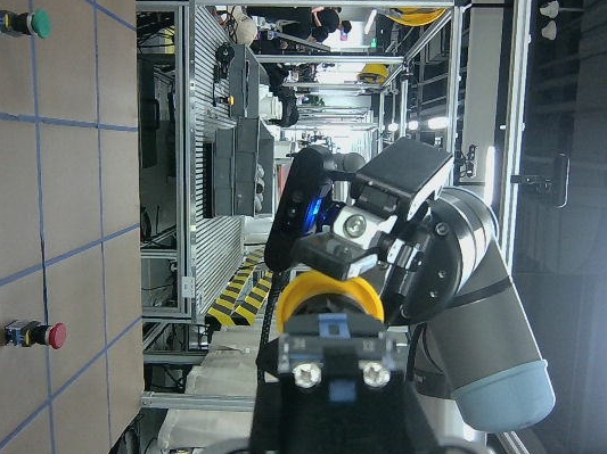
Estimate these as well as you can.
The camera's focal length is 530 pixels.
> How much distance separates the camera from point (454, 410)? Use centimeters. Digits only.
50
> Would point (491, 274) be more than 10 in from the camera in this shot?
Yes.
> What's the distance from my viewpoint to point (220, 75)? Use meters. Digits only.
2.33
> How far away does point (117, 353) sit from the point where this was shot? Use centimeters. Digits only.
122
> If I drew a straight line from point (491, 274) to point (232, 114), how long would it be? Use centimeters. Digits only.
230
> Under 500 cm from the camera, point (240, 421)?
Yes.
